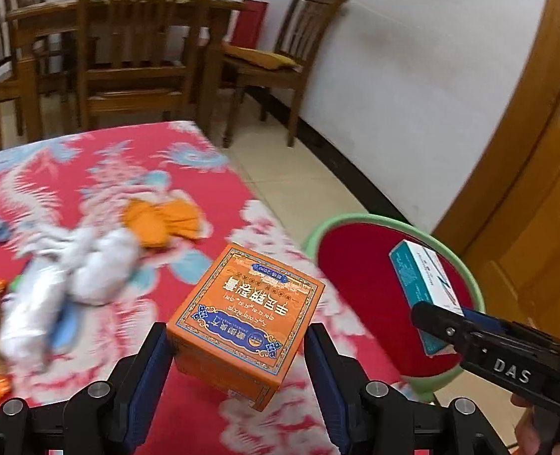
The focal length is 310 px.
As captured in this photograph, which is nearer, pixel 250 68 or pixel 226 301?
pixel 226 301

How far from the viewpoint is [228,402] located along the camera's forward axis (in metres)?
0.163

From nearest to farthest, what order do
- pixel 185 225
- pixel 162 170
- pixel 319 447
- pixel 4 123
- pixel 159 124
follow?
1. pixel 319 447
2. pixel 185 225
3. pixel 162 170
4. pixel 159 124
5. pixel 4 123

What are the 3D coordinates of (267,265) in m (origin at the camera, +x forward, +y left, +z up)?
(0.125, 0.005, -0.016)

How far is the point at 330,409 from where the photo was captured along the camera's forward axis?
7.9 centimetres

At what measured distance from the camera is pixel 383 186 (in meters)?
1.358

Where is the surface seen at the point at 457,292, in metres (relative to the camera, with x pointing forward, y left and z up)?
(0.368, -0.248, -0.084)

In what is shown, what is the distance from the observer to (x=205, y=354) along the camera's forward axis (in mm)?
98

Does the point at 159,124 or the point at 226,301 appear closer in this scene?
the point at 226,301

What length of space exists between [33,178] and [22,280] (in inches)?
7.37

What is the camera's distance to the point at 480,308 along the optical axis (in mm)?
316

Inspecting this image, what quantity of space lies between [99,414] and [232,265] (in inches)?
3.03

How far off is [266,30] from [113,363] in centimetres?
217.9

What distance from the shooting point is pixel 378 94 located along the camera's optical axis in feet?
4.156

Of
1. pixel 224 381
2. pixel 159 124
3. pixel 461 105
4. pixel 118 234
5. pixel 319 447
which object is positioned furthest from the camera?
pixel 461 105

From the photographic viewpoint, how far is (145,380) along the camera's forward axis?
7.5 cm

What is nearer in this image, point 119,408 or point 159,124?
point 119,408

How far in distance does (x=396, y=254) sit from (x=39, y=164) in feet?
1.275

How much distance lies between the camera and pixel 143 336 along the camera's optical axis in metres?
0.178

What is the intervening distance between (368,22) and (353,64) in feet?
0.803

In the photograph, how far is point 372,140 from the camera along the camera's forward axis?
1360 millimetres

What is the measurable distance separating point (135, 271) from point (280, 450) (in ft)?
0.540

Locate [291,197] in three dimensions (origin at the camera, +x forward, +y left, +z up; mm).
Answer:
(1354, -50, 133)
